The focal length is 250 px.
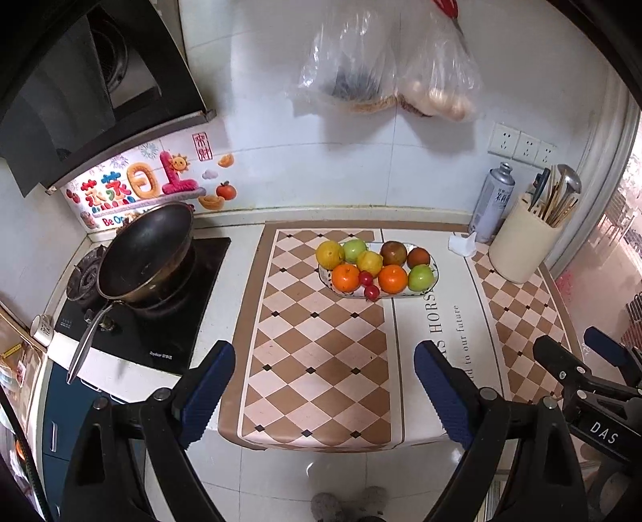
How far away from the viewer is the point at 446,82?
0.979 feet

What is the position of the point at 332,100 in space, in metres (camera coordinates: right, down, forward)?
(0.016, -0.297, 0.347)

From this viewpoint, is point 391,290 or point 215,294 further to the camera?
point 215,294

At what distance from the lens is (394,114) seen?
449 millimetres

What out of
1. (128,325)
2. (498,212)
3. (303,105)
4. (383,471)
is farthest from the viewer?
(383,471)

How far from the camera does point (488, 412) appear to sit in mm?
59

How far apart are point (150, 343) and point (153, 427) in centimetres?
55.0

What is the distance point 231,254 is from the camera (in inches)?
24.79

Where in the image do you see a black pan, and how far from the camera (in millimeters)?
(149, 257), 549 millimeters

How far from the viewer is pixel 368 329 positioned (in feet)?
1.570

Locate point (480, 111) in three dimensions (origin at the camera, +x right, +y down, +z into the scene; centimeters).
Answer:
(31.4, -32.4, 33.6)

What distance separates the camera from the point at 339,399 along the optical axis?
0.394 metres

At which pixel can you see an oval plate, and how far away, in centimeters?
[435,277], 52.1 centimeters

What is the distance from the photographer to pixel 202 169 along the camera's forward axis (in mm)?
565

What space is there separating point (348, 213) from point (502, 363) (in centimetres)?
54.9

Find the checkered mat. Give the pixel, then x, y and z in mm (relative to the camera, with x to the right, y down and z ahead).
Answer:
(313, 361), at (-19, 166, 442)

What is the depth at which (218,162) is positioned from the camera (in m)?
0.554

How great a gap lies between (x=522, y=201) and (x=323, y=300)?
21.41 inches

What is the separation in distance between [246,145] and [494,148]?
63.7 centimetres

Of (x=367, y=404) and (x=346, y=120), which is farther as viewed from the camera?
(x=346, y=120)
